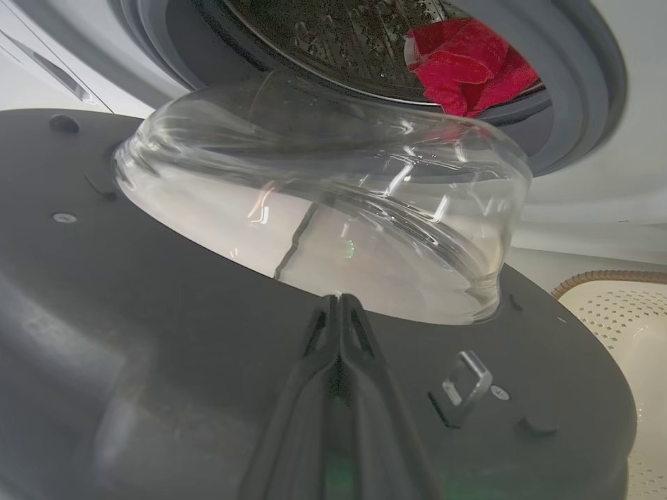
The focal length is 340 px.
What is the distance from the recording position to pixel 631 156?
0.176 m

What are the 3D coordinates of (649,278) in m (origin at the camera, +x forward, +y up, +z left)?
(0.319, -0.028, -0.301)

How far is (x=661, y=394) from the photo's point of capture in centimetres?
38.0

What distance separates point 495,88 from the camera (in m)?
0.302

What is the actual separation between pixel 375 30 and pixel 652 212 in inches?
13.50

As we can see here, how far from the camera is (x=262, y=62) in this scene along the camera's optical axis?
0.360 m

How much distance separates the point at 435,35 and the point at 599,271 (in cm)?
30.6

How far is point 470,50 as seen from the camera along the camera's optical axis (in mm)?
297

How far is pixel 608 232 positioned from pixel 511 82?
157 millimetres

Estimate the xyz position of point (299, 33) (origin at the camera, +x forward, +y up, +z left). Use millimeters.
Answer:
(396, 255, 40)

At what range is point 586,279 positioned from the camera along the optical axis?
0.376 meters

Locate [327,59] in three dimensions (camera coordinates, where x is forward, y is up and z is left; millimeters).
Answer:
(403, 228, 7)

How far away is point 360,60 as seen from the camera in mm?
406

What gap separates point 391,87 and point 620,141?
0.906ft

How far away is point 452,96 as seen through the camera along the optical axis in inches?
12.54

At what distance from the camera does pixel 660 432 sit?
37.2cm
